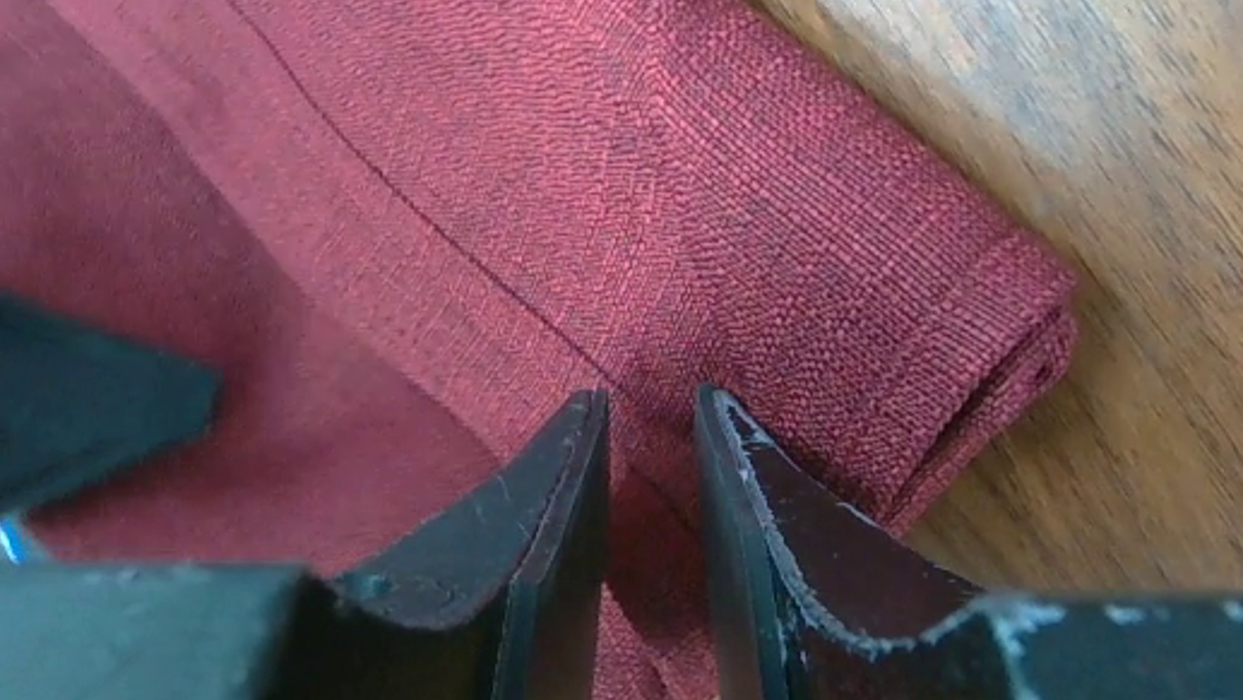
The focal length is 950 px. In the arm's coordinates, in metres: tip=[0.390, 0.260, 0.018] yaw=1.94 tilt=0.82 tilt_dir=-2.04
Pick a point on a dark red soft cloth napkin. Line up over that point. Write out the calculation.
Dark red soft cloth napkin: at (308, 95)
Where the gripper would land: (652, 410)
Offset right in the picture ≈ -0.082 m
Offset up in the picture ≈ 0.045 m
Picture right, in the arm's axes = (cos(yaw), sin(yaw)) = (cos(1.94), sin(1.94)) = (-0.361, 0.933)
Picture up, in the arm's axes = (-sin(yaw), cos(yaw)) = (-0.933, -0.361)
Move = offset right × picture right + offset up × picture up = -0.082 × (-0.361, 0.933) + 0.045 × (-0.933, -0.361) = (-0.012, -0.093) m
Target = tip + move = (0.390, 0.260) + (-0.012, -0.093) = (0.378, 0.167) m
Length of the move = √((-0.012)² + (-0.093)²) = 0.094 m
Lined up before moving (within 0.02 m)? 0.094 ≥ 0.02, so no
